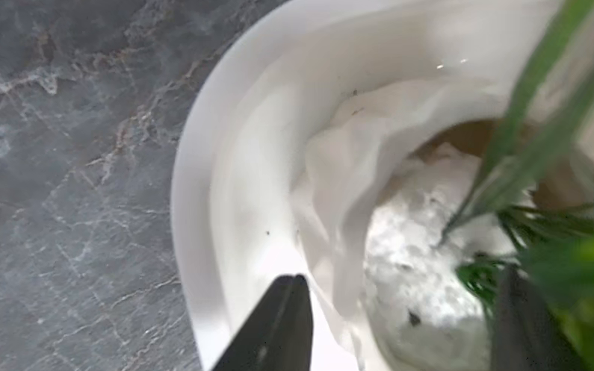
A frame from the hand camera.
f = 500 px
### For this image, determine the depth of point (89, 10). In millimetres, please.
~194 mm

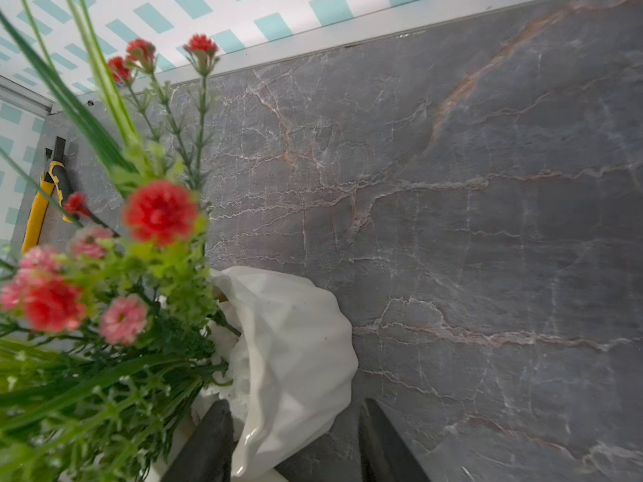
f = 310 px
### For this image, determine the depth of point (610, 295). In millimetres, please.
~146 mm

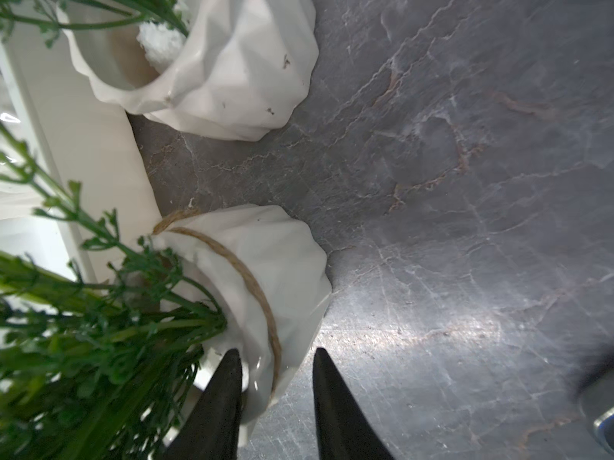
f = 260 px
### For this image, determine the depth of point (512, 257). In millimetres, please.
~125 mm

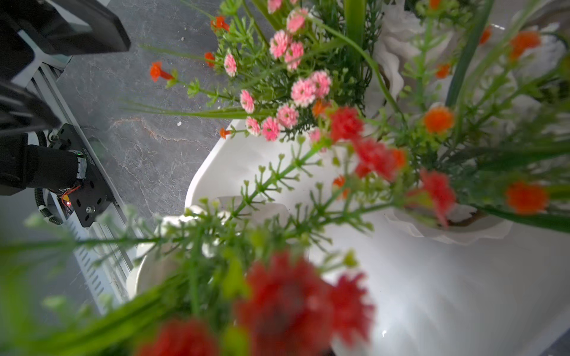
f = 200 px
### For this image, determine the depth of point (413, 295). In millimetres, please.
~186 mm

